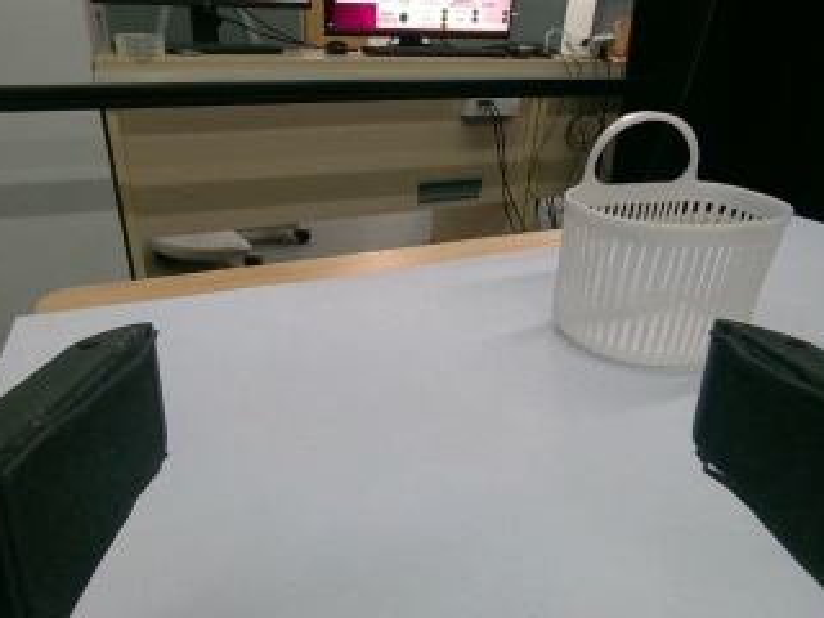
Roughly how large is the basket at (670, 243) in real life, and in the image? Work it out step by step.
True size ~ 12.4 cm
Opposite edges: (564, 206), (760, 284)
Size in pixels = sqrt((760 - 564)**2 + (284 - 206)**2) = 211 px
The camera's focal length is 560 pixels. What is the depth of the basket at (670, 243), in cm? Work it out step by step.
Depth = focal length * true size / size in pixels = 560 * 12.4 / 211 = 32.9 cm
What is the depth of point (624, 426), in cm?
29.6
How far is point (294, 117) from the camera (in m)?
1.41
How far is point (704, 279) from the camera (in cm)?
31.8
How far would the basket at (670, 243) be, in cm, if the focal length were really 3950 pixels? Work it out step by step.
Depth = focal length * true size / size in pixels = 3950 * 12.4 / 211 = 232.1 cm
